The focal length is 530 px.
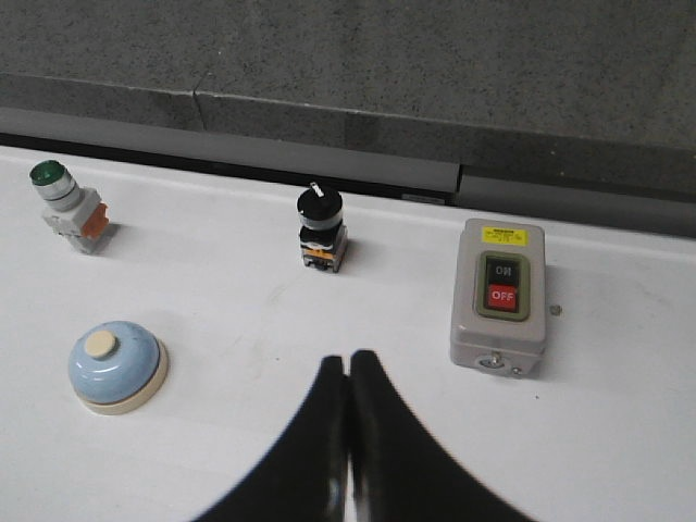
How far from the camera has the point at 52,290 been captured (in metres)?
0.44

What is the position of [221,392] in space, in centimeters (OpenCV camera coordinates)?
(-8.6, 10.0, 37.5)

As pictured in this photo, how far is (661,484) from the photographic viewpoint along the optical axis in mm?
325

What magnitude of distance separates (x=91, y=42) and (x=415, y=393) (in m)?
0.42

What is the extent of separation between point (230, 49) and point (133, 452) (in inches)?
13.27

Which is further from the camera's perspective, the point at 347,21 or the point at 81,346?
the point at 347,21

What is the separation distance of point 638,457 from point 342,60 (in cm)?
36.6

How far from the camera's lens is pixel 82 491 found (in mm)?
338

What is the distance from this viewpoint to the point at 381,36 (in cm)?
48.3

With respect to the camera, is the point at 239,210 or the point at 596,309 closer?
the point at 596,309

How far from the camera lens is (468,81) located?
434 mm

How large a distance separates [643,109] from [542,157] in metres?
0.08

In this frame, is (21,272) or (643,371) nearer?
(643,371)

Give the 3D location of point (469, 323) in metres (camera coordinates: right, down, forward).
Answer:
(0.080, 0.048, 0.345)

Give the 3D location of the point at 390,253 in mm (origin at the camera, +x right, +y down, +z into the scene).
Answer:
(39, 5, 446)

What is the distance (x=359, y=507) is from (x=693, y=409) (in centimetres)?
36.2

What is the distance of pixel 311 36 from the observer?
0.49 metres

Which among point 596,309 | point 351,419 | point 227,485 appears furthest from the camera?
point 596,309

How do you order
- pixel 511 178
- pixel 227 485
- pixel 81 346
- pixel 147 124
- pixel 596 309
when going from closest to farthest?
pixel 227 485, pixel 81 346, pixel 596 309, pixel 511 178, pixel 147 124

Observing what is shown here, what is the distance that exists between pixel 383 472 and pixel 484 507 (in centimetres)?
1.4

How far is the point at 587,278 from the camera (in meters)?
0.42

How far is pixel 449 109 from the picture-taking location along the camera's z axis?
41.0 cm

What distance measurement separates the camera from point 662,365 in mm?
373
